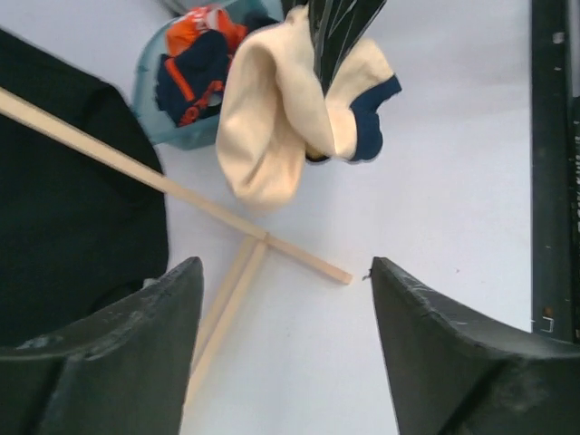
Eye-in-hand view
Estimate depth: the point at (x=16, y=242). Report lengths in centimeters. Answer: 25.7
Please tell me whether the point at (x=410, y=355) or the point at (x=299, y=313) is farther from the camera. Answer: point at (x=299, y=313)
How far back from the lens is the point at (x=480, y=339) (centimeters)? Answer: 7.2
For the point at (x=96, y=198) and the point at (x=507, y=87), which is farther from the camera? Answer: point at (x=507, y=87)
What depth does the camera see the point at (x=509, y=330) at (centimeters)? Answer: 8.0
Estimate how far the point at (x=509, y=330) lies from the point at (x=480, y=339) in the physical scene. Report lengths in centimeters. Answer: 1.3
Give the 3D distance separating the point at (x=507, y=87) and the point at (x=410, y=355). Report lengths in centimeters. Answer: 46.9
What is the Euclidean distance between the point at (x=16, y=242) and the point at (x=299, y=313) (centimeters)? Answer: 32.2
